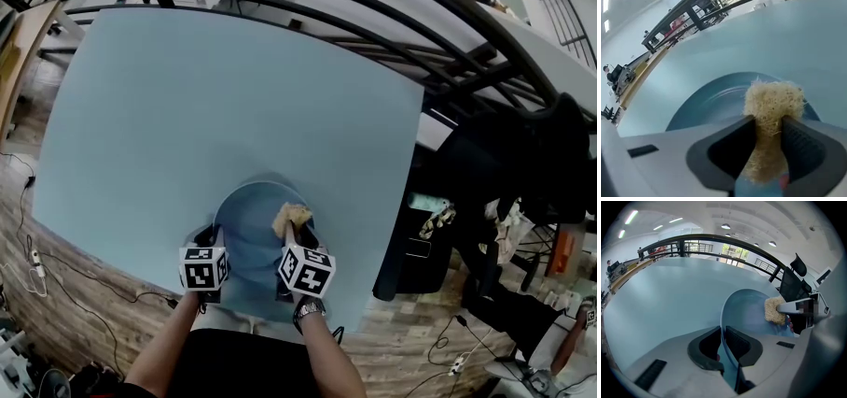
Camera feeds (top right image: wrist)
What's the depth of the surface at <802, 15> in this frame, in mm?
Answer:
Its depth is about 198 millimeters.
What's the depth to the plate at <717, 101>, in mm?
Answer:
It's 212 millimeters away.
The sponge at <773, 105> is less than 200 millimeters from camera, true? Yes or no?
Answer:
yes
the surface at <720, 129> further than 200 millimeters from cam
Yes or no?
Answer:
no
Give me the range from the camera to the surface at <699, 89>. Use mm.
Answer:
Close to 221 millimeters.
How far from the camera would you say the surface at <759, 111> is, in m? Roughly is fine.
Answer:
The camera is 0.11 meters from the surface at <759, 111>.
